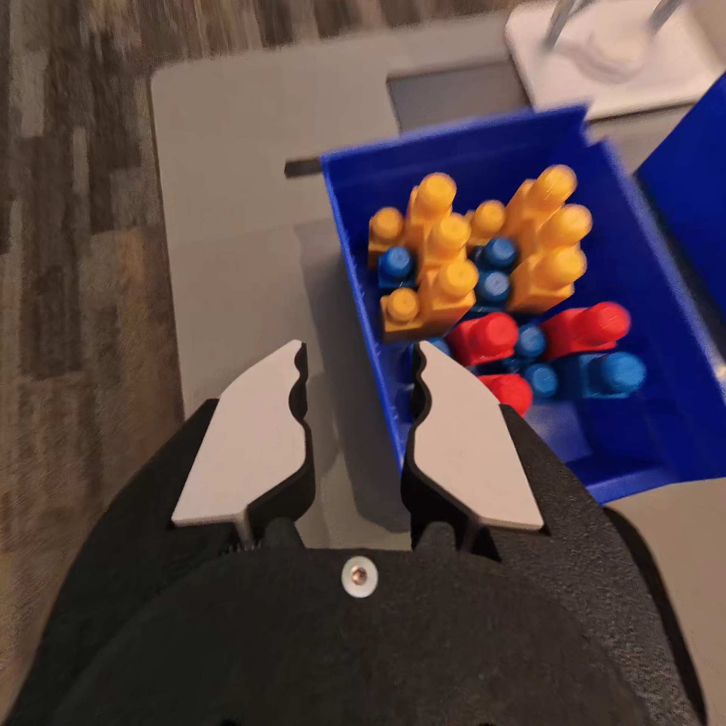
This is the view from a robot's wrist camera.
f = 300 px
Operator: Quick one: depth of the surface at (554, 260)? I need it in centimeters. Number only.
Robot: 21.1
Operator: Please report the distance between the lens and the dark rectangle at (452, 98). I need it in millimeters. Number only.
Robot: 358
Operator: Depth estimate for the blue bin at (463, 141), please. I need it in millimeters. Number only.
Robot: 236
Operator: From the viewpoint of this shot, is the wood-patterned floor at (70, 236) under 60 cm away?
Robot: No
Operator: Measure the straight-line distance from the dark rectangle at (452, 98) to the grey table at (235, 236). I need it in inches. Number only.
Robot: 11.8
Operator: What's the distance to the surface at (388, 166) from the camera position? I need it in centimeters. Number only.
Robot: 23.9
